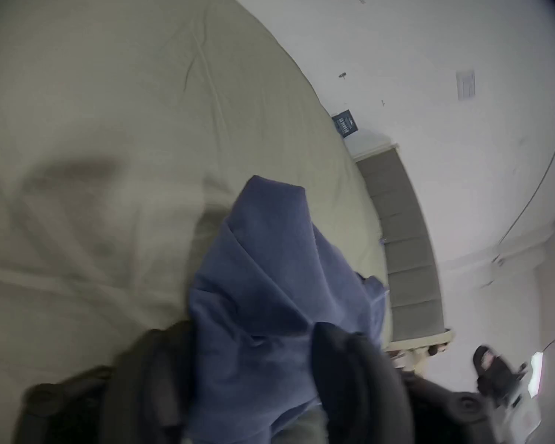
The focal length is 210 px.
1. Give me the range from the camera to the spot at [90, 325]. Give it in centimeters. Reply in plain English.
The camera is 5.3 cm from the spot at [90, 325].
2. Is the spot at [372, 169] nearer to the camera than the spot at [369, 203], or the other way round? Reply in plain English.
Closer: the spot at [369, 203]
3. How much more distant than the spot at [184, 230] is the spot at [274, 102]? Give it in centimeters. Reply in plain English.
Depth difference is 19.6 cm.
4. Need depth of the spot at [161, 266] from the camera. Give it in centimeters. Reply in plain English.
9.1 cm, roughly.
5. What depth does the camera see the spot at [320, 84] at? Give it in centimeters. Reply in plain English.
96.5 cm from the camera.
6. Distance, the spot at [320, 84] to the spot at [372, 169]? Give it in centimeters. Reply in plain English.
approx 60.5 cm
